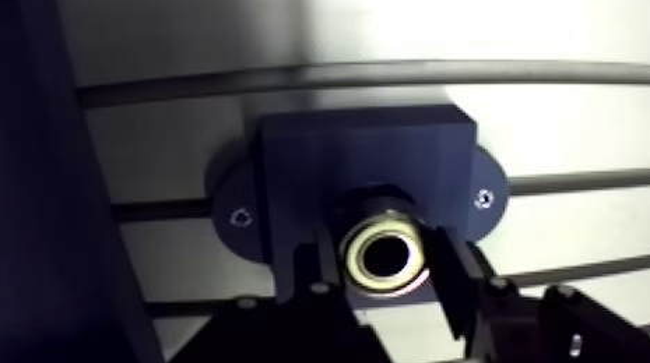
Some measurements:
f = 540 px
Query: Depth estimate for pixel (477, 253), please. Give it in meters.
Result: 0.162 m
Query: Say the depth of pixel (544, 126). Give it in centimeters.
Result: 21.1 cm
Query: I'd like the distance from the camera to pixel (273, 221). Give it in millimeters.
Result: 188 mm
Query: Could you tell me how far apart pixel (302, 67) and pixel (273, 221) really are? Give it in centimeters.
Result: 5.8 cm
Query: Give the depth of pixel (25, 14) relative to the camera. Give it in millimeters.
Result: 144 mm
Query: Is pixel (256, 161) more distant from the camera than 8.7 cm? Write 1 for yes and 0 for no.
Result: 1
